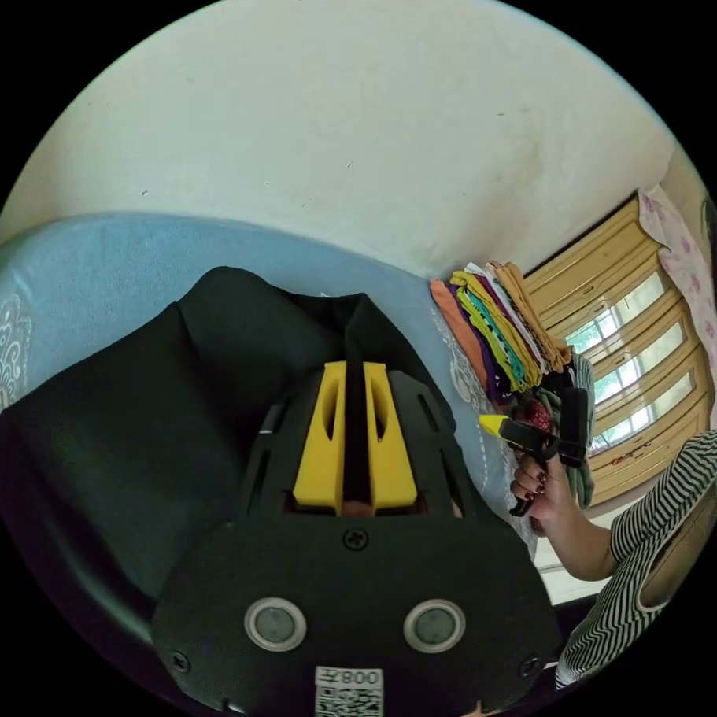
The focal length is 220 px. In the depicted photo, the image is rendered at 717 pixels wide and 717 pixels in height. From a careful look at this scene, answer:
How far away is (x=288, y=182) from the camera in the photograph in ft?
1.01

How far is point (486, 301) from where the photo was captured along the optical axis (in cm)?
62.1

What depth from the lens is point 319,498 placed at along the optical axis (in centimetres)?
5.9

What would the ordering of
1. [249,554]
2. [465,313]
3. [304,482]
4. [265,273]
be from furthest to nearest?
[465,313] → [265,273] → [304,482] → [249,554]

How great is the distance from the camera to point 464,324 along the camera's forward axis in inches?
26.05

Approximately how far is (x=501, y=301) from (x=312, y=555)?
76.1 cm

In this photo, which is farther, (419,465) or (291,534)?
(419,465)

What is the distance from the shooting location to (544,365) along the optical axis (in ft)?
1.75

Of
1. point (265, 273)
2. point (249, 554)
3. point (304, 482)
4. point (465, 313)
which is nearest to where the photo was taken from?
point (249, 554)

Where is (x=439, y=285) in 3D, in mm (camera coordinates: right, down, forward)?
(268, -245, 687)

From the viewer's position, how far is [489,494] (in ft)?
1.25

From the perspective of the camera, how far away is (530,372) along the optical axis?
554 mm

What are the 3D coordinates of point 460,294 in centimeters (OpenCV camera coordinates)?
(34.1, -21.7, 67.9)

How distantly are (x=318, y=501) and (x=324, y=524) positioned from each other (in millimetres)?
13

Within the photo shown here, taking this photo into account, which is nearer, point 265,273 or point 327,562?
point 327,562

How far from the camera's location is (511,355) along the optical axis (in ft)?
1.94

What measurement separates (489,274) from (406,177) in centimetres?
41.4

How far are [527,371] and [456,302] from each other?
318 millimetres

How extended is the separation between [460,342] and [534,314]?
262 millimetres

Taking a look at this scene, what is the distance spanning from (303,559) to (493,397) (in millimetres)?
732

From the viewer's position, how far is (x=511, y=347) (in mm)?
585

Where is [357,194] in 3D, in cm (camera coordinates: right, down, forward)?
(-0.1, -33.9, 38.5)

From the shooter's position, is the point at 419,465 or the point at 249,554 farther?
the point at 419,465
